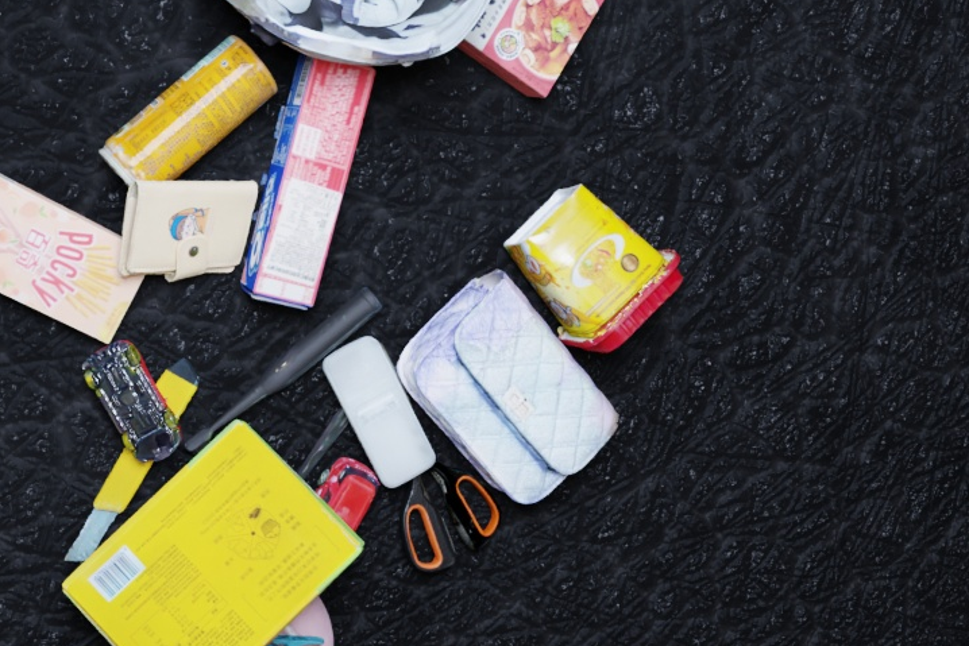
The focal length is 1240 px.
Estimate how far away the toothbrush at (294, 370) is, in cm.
108.9
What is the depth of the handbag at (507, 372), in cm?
112.7
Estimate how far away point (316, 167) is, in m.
1.010
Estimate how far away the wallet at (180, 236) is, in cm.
101.2
